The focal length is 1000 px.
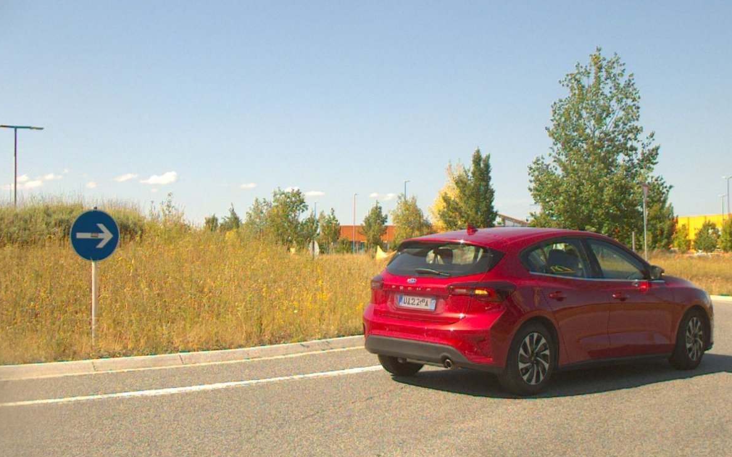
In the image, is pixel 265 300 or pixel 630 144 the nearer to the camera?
pixel 265 300

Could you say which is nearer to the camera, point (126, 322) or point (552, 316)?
point (552, 316)

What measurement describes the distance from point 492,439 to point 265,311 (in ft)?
20.6

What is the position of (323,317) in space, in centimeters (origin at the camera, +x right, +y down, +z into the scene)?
(-59, 117, 1368)

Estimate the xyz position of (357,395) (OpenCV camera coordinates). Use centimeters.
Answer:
(-7, 141, 887)

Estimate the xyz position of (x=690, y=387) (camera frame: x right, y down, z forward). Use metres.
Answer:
(3.02, 1.41, 9.47)

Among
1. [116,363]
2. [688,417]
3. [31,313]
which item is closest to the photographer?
[688,417]

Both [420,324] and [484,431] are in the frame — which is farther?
[420,324]

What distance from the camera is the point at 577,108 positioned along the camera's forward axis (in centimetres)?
5148

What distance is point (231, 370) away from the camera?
10332 millimetres

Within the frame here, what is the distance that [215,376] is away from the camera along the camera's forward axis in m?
9.73

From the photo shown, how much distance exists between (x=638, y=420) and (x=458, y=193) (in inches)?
2327

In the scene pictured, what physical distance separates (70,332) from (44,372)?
1183 mm

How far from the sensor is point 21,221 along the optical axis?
694 inches

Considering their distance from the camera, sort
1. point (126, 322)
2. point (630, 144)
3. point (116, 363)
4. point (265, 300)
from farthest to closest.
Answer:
point (630, 144), point (265, 300), point (126, 322), point (116, 363)

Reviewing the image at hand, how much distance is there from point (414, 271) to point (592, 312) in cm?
184

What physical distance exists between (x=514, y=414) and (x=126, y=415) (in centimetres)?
306

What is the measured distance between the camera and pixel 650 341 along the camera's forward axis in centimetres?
1005

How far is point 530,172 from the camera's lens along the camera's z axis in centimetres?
5324

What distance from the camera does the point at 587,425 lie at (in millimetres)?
7514

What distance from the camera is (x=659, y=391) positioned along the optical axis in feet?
29.6

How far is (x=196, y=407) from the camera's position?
26.9 ft

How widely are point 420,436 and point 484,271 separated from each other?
6.78ft
